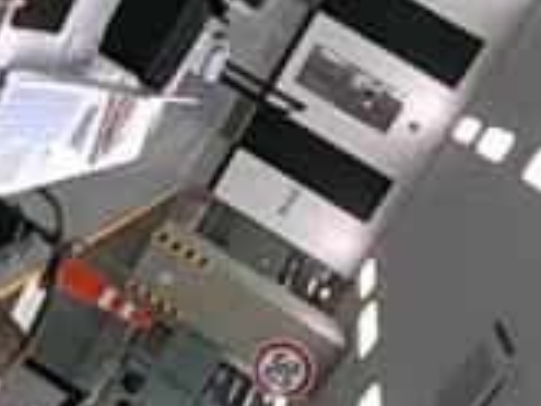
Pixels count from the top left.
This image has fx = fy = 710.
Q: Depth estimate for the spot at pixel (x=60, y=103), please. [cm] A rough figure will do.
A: approximately 137 centimetres
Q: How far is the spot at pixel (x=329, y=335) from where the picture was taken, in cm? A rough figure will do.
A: approximately 804 centimetres
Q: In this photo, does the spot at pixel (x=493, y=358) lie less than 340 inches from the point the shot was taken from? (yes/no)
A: yes
